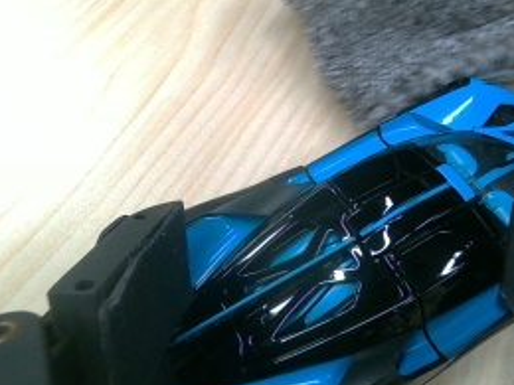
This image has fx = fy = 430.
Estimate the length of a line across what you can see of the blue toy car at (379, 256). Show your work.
Real size ≈ 5.6 cm
Edges: (330, 153), (434, 373)
Size in the image = √((434 − 330)² + (373 − 153)²) = 243 px
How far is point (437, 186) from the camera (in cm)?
9.7
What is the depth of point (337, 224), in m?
0.091
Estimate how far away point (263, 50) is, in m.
0.180
